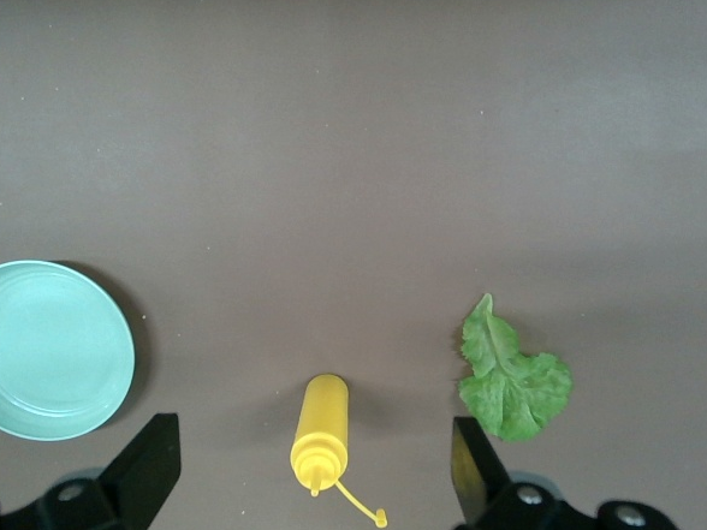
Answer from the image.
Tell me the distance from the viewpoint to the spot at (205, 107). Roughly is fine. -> ~47 cm
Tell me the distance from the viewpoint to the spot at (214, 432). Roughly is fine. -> ~53 cm
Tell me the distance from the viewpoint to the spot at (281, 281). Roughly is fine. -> ~50 cm
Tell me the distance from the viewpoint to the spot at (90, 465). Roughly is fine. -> ~53 cm
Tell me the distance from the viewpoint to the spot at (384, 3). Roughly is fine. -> ~45 cm
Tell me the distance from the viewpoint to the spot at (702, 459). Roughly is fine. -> ~53 cm
